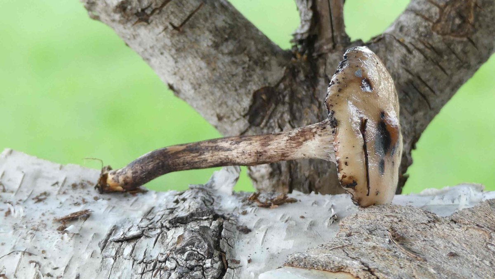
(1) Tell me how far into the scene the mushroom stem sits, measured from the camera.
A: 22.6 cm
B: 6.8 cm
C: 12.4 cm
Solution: A
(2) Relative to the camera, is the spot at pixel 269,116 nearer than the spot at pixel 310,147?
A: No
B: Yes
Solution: A
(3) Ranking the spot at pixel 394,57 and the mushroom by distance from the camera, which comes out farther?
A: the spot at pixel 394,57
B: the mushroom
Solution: A
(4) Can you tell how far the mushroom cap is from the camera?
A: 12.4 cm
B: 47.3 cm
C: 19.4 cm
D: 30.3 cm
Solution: C
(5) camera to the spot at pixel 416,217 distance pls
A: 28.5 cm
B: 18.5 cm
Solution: B
